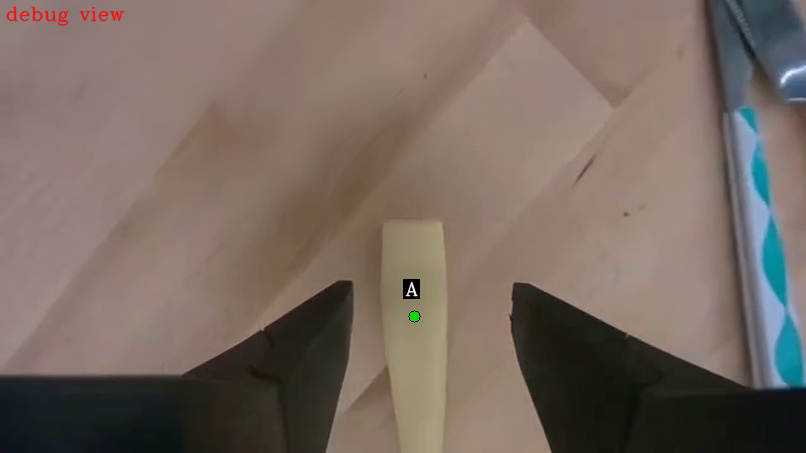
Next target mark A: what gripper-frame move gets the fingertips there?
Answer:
Should be 0.6 cm left, 1.6 cm down and 1.7 cm forward.
